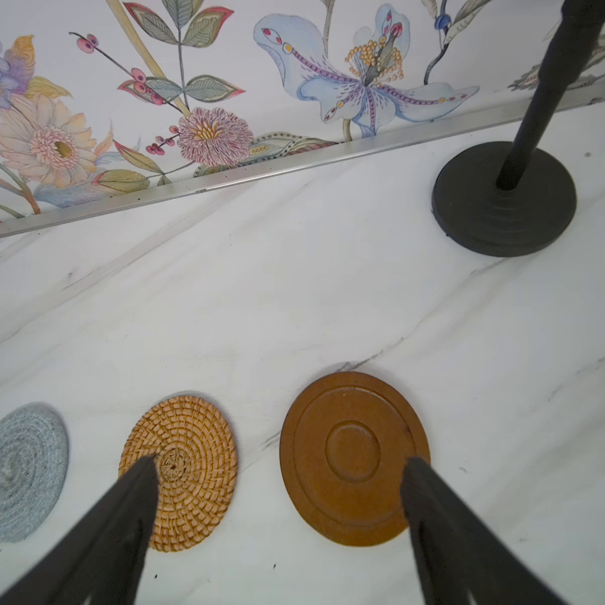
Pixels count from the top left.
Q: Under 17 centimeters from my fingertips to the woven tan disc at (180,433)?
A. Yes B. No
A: B
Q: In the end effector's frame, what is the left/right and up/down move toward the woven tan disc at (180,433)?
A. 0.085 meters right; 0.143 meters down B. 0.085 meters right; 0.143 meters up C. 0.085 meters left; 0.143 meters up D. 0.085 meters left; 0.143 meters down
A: D
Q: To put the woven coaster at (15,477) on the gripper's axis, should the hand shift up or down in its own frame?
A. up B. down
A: B
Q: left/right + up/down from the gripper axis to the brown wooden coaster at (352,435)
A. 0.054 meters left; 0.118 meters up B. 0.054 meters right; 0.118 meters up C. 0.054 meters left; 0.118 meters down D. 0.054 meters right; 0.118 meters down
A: D
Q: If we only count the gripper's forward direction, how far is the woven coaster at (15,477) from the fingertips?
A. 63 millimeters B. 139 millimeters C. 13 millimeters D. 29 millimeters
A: B
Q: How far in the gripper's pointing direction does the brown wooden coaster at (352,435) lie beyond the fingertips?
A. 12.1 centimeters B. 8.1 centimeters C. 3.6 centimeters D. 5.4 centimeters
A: A
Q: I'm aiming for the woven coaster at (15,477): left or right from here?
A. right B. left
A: B
